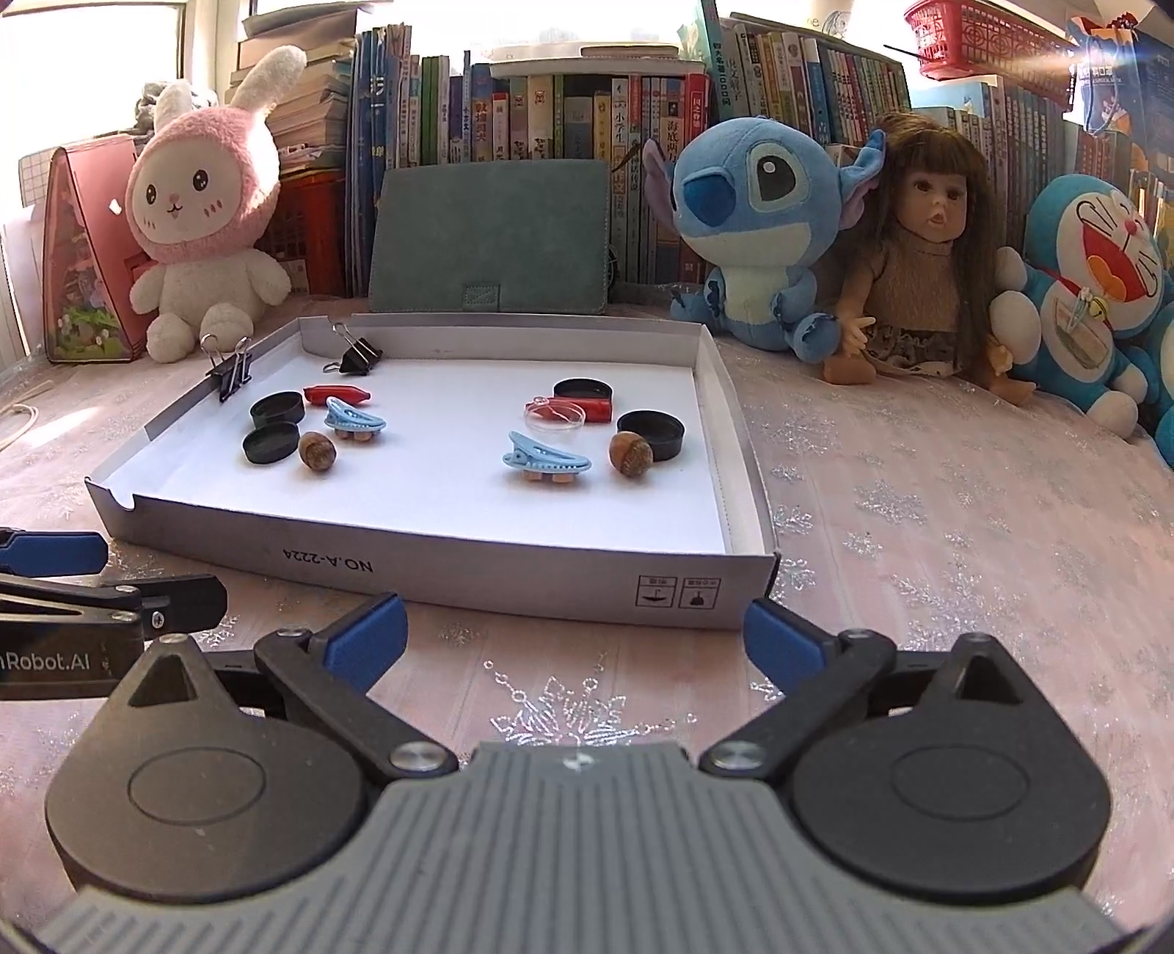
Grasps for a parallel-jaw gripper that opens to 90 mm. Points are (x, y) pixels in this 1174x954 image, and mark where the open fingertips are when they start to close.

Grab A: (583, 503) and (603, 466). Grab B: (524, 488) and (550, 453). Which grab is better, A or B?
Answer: B

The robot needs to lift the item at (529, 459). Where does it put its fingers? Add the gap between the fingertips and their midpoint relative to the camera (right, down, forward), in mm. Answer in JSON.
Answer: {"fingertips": [[539, 502], [565, 445]], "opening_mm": 47, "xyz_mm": [-12, 2, 249]}

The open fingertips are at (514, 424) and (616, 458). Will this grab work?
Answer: No

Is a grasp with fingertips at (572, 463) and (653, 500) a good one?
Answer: No

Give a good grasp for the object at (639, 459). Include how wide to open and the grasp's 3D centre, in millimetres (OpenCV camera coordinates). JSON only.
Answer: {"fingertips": [[588, 451], [668, 486]], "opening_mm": 44, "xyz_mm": [22, 0, 253]}

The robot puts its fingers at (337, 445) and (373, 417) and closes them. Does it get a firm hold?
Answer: Yes

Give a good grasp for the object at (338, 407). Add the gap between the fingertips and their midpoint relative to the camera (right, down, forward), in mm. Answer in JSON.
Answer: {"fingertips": [[309, 423], [412, 437]], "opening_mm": 68, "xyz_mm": [-119, -20, 277]}

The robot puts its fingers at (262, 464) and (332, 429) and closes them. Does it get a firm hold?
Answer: No

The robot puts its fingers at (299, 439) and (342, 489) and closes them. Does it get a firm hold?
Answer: Yes

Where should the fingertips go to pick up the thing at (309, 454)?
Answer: [[294, 481], [340, 445]]

